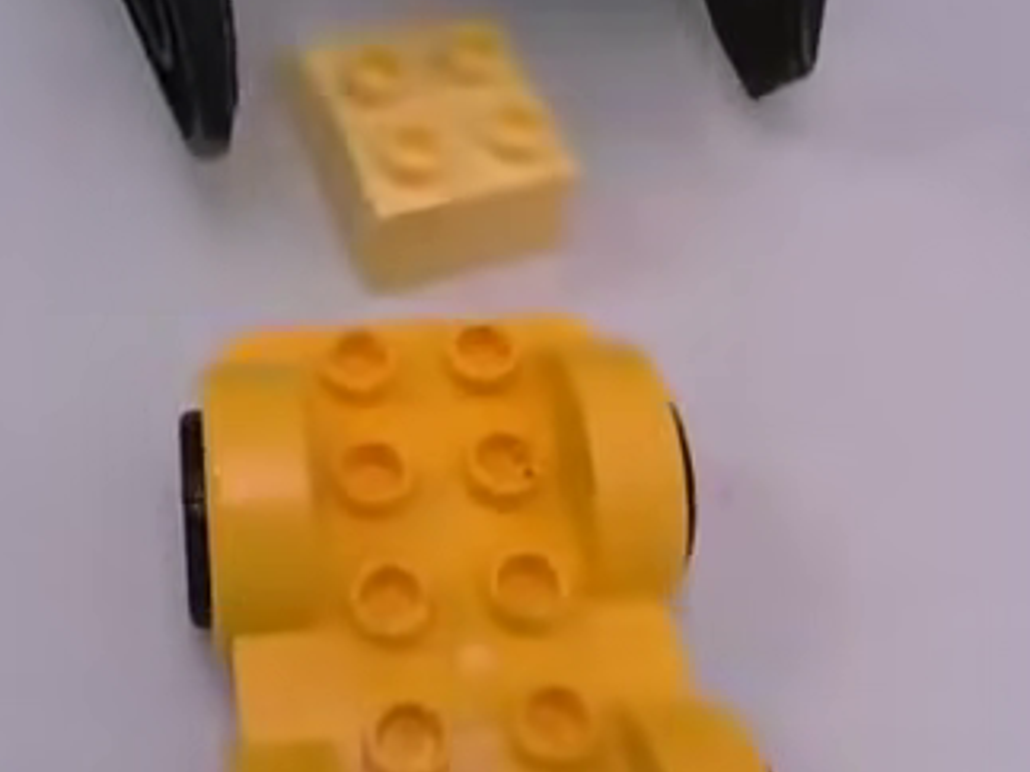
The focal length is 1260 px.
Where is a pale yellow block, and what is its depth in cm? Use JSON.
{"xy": [441, 157], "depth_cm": 18.1}
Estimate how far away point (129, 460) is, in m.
0.172
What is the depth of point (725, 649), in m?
0.168
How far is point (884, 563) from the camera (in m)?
0.179
